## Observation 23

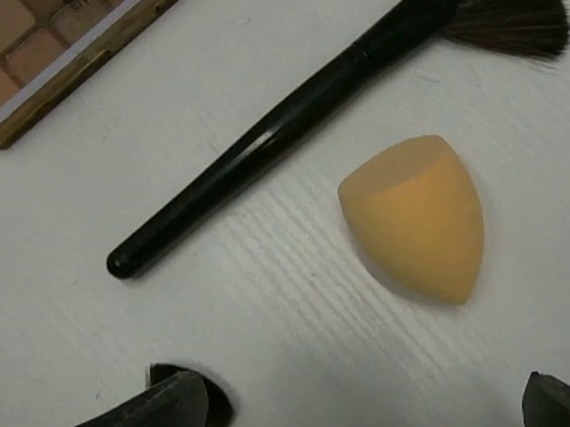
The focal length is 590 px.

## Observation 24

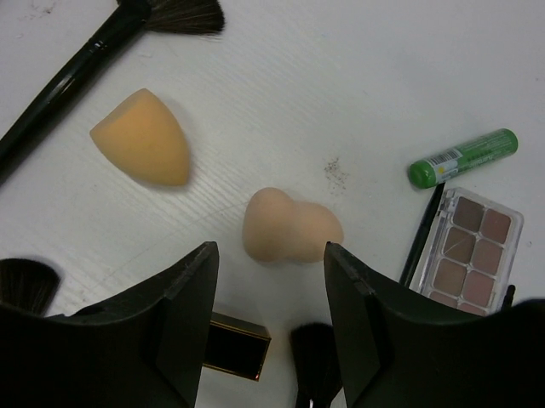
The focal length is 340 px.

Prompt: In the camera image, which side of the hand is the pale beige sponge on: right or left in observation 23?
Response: right

